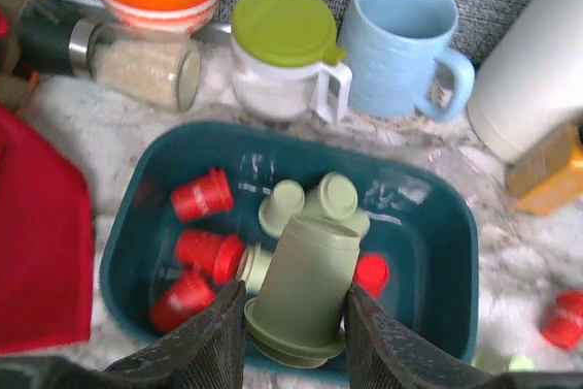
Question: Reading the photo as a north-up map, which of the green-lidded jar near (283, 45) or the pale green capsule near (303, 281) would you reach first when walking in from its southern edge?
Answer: the pale green capsule

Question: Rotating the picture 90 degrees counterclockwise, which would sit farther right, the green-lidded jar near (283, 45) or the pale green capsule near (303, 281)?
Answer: the pale green capsule

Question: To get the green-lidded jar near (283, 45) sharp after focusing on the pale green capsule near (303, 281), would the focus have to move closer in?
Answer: no

